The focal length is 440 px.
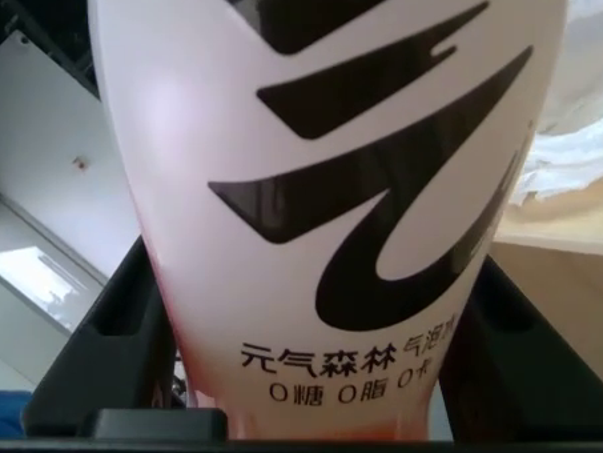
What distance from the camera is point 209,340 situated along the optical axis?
7.4 centimetres

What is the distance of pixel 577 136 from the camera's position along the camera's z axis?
0.455 m

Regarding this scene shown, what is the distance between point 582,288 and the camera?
1.252 m

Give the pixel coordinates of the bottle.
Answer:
(336,181)

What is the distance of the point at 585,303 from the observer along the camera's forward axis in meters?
1.262

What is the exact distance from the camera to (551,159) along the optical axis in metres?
0.463

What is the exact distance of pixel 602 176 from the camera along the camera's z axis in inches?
16.96
